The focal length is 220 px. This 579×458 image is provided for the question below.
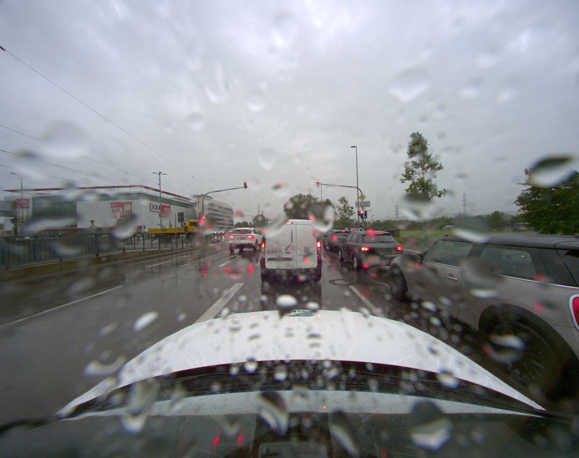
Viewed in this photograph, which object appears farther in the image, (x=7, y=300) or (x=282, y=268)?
(x=7, y=300)

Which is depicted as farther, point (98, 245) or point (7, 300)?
point (98, 245)

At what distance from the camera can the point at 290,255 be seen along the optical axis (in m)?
5.87

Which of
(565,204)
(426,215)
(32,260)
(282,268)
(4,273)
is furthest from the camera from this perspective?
(565,204)

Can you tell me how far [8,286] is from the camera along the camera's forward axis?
5.92 metres

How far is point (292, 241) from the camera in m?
5.90

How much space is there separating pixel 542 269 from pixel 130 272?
14.0 metres

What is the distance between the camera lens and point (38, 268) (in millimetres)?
6984

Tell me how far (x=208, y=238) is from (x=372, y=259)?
2051 centimetres

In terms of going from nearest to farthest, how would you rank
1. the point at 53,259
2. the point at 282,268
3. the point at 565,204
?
the point at 282,268 → the point at 53,259 → the point at 565,204

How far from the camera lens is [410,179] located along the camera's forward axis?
17035 mm

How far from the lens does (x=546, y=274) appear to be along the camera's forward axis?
201cm

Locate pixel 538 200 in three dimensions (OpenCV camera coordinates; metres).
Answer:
(34.21, -3.79, 30.22)

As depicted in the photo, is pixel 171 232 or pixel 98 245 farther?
pixel 171 232

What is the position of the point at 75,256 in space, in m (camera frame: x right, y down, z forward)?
(-8.39, 1.08, 8.32)

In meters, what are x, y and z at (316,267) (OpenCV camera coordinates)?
(0.62, 1.05, 5.85)

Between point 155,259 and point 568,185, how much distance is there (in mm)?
44846

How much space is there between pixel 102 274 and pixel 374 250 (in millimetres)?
11080

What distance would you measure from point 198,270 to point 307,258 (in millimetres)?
19963

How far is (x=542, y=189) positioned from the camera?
95.2 feet

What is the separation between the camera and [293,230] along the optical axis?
5926 mm

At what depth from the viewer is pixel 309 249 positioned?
593 centimetres

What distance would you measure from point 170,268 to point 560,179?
157ft
